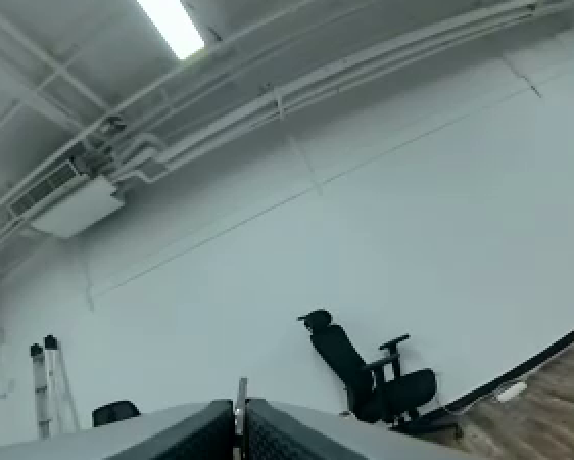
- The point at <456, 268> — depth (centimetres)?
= 229.6
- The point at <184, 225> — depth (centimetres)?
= 271.4
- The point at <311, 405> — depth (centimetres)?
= 216.8
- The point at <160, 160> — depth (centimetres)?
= 234.4
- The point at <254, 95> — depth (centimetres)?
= 280.6
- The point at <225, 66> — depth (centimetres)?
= 245.1
